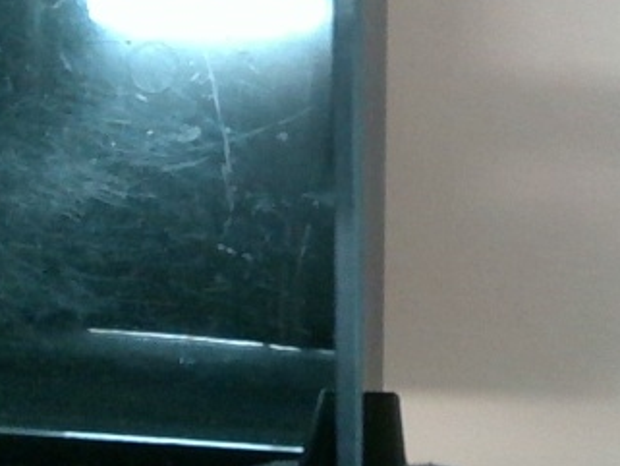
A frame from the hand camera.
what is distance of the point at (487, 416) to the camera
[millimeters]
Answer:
Approx. 364 mm.
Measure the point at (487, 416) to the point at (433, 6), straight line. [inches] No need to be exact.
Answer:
Approx. 8 in.
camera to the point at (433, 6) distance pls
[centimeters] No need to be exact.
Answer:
Approx. 30 cm.
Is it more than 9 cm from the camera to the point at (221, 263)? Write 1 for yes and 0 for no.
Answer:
1
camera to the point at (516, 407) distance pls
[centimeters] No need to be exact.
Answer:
Approx. 36 cm.
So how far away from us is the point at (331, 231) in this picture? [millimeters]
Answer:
Approx. 224 mm.
